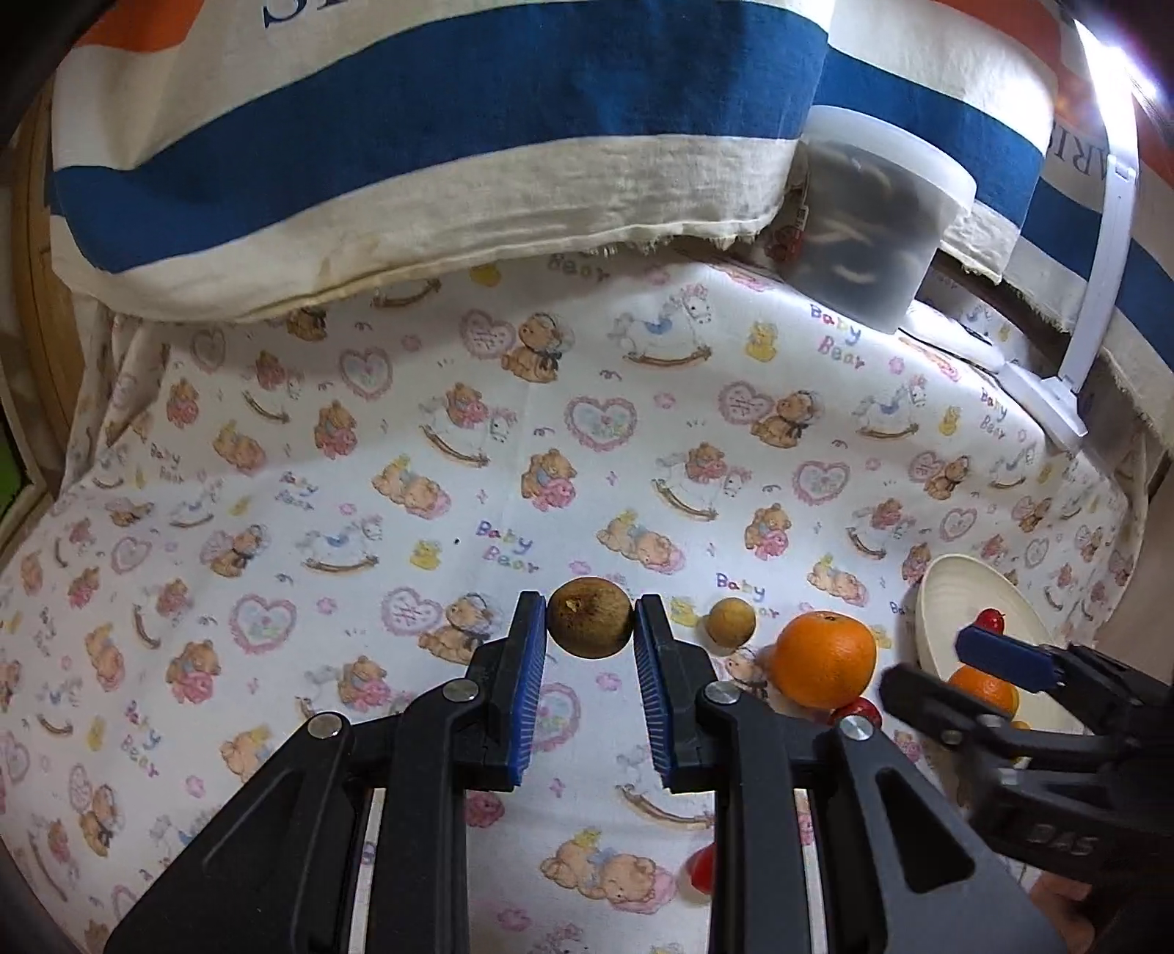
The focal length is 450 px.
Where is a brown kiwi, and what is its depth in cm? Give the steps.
Location: (588, 610)
Edge pixels: (589, 577), (589, 658)
Size in the image = 658 − 577 = 81 px
Real size ≈ 2.2 cm
Depth = focal length × real size ÷ size in the image = 450 × 2.2 ÷ 81 = 12.2 cm
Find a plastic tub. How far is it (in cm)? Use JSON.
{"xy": [886, 194], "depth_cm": 14.1}
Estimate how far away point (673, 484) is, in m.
0.244
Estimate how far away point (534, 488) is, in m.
0.244
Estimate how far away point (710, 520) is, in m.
0.249
